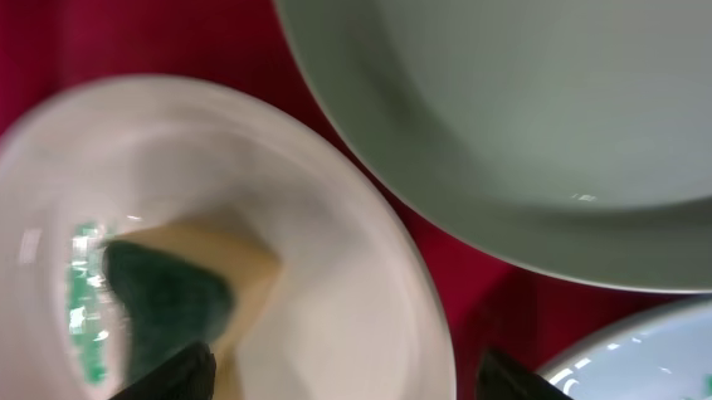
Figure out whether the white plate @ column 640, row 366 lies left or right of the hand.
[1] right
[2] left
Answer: [1]
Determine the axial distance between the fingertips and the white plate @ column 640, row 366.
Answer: 2.2 centimetres.
